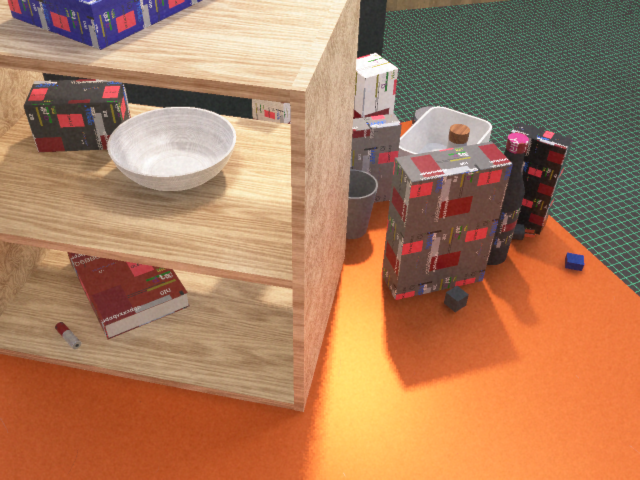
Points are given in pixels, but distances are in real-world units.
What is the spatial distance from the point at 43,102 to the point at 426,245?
0.563 metres

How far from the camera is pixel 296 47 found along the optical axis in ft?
2.069

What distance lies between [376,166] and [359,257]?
172mm

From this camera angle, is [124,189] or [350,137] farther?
[350,137]

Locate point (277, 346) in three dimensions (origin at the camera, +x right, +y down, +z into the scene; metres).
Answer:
(-0.061, 0.153, 0.952)

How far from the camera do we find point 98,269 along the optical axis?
3.346 feet

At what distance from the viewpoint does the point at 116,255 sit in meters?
0.758

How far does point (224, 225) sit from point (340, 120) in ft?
0.628

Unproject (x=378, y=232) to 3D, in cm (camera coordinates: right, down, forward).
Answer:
(10.3, -1.3, 116.4)

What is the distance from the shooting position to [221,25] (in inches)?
26.16

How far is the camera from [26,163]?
878 millimetres

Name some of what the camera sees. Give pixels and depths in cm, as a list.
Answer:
- bowl (172, 147): 89.8 cm

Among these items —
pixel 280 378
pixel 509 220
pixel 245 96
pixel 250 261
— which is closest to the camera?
pixel 245 96

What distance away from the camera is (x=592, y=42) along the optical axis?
147.32 inches

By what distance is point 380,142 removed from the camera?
113.8cm

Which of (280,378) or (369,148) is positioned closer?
(280,378)

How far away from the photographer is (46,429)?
0.859m

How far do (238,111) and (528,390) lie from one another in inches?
38.28
